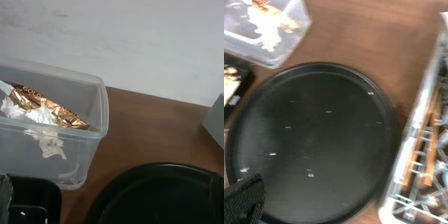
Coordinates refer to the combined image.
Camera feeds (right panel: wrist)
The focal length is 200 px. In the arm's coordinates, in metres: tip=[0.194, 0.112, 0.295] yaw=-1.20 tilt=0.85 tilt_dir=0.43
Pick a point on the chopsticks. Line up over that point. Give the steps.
Chopsticks: at (432, 150)
Where the gripper would land: (371, 197)
Error right in the picture ≈ 0.119 m
Error up in the picture ≈ 0.086 m
Picture right, in the arm's axes = (cos(yaw), sin(yaw)) = (cos(-1.20), sin(-1.20)) = (0.362, -0.932)
Picture up, in the arm's axes = (-sin(yaw), cos(yaw)) = (0.932, 0.362)
Move = error right × picture right + error up × picture up = 0.119 × (0.362, -0.932) + 0.086 × (0.932, 0.362) = (0.123, -0.080) m
New position = tip + move = (0.194, 0.112) + (0.123, -0.080) = (0.317, 0.032) m
Length of the move = √(0.123² + (-0.080)²) = 0.147 m
Lined up before moving (within 0.02 m)? 0.147 ≥ 0.02, so no
